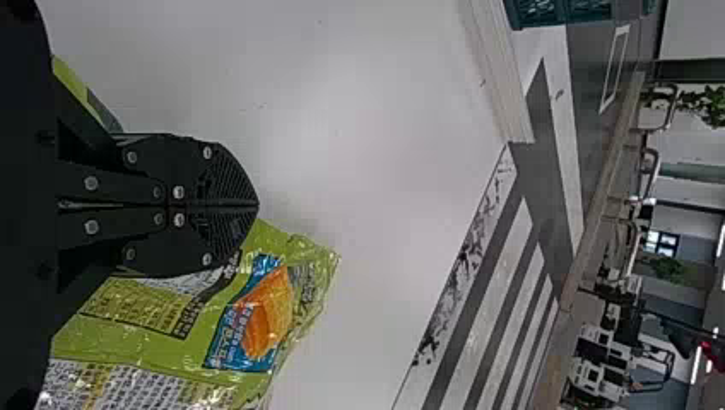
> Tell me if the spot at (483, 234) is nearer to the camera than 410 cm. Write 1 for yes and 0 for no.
1
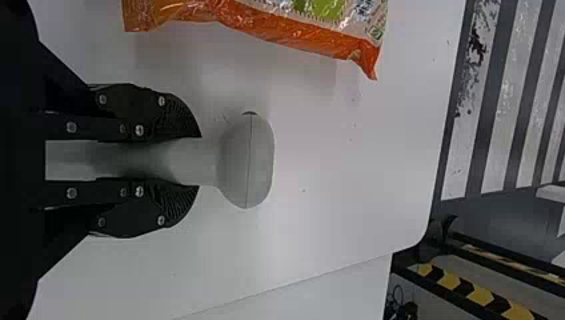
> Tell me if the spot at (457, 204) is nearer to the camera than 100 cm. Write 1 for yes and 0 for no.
0
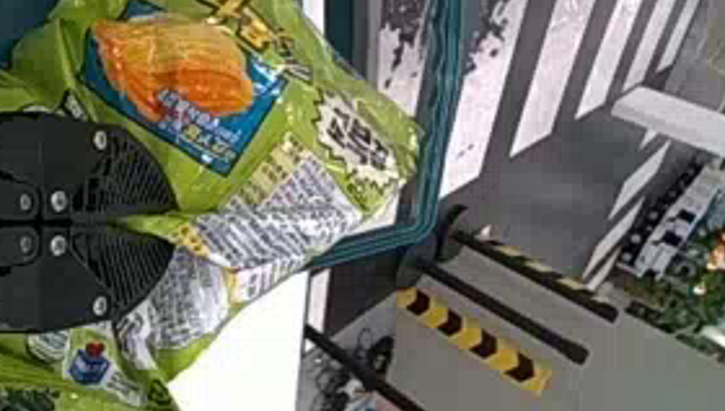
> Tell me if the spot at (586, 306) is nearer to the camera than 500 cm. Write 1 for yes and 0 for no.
1
